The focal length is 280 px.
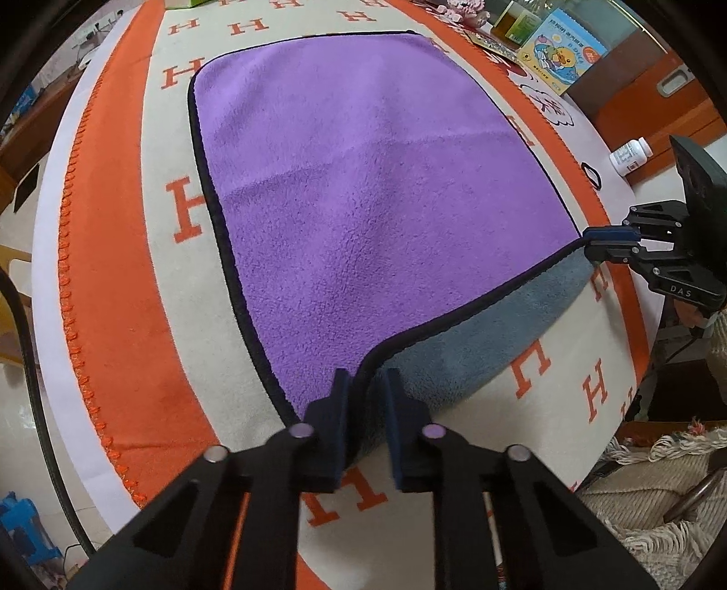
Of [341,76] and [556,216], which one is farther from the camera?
[556,216]

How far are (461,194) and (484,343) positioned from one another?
101 millimetres

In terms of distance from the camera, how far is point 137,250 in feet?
0.391

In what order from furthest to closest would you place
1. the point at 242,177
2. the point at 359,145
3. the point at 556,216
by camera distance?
the point at 556,216 > the point at 359,145 > the point at 242,177

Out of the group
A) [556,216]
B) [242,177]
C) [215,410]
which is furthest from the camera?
[556,216]

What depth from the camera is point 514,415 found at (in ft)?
0.515

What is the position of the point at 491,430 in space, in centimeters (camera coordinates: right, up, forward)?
(8.2, -7.8, 15.1)

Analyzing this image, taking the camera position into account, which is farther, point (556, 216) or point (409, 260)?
point (556, 216)

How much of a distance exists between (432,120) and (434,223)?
0.100 m

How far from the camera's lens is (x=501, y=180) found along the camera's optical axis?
188mm

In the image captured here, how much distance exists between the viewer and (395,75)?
187 millimetres

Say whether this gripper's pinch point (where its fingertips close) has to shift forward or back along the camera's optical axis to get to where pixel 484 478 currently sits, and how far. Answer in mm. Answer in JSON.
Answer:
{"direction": "back", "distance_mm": 67}

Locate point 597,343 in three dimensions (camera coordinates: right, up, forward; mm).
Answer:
(223, -35, 194)

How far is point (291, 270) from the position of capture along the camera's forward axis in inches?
5.33

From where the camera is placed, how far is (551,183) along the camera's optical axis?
8.42 inches

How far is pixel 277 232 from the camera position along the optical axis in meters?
0.137

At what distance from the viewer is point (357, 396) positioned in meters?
0.113

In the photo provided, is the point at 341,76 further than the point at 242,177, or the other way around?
the point at 341,76

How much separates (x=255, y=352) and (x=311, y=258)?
2.14 inches

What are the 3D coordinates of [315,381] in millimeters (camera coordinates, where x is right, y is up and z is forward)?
(-22, -35, 129)

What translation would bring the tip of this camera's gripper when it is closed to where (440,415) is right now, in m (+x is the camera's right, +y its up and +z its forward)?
(0.044, -0.026, 0.014)

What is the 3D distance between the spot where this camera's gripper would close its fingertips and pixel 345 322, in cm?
2.9

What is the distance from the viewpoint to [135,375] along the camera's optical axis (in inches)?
4.26

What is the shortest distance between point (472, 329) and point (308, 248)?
0.101 meters

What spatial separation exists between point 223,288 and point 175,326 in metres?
0.033

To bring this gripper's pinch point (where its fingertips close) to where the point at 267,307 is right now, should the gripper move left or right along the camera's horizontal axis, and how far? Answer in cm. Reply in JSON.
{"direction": "left", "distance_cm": 4.5}

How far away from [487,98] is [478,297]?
0.235 meters
